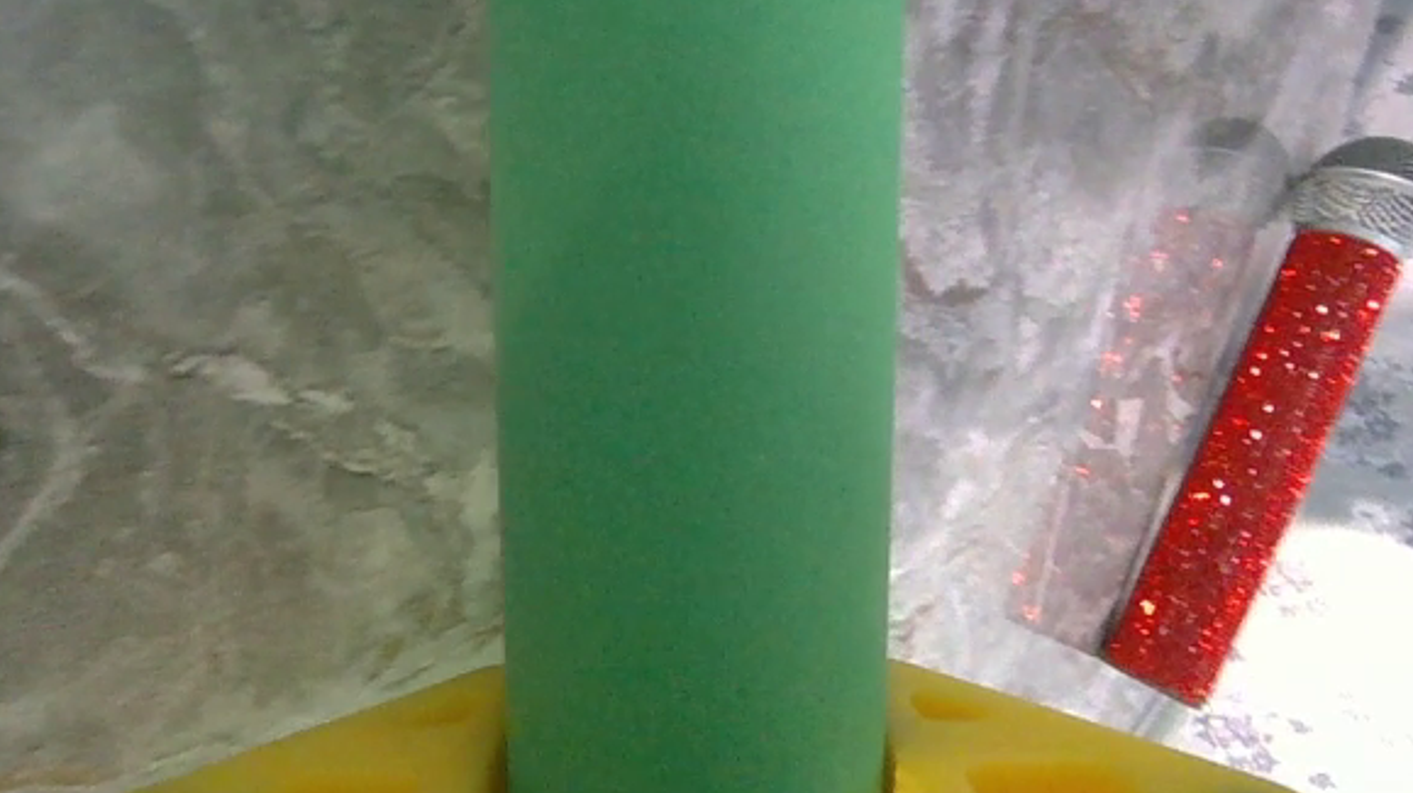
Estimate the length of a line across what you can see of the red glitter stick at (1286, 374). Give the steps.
Actual size ≈ 22.6 cm
Edges: (1140, 678), (1398, 142)
Size in pixels = √((1398 - 1140)² + (678 - 142)²) = 595 px
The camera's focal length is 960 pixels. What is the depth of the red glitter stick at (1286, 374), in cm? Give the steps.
Depth = focal length · actual size / size in pixels = 960 · 22.6 / 595 = 36.5 cm
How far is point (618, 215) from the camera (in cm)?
5.4
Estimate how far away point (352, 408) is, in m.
0.092
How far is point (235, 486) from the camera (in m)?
0.085
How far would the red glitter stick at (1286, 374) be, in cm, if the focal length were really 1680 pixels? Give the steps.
Depth = focal length · actual size / size in pixels = 1680 · 22.6 / 595 = 63.8 cm
